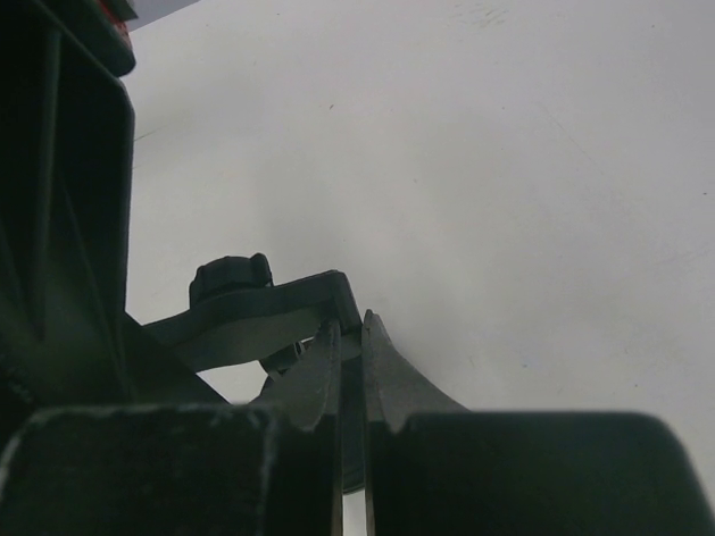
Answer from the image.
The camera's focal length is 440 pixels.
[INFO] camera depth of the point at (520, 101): 42.9 centimeters
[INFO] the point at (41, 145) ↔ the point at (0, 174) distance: 0.7 centimeters
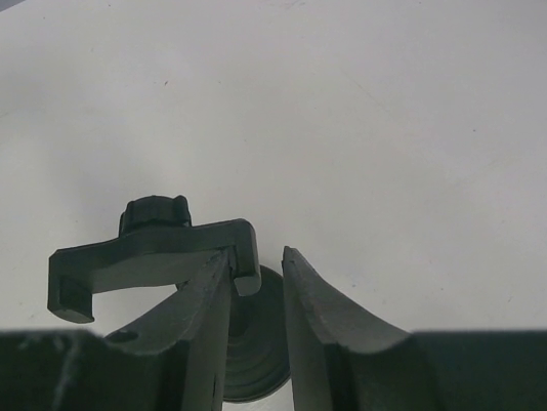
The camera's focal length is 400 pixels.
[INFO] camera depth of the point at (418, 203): 37.4 centimeters
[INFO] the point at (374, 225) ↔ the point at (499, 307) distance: 11.8 centimeters
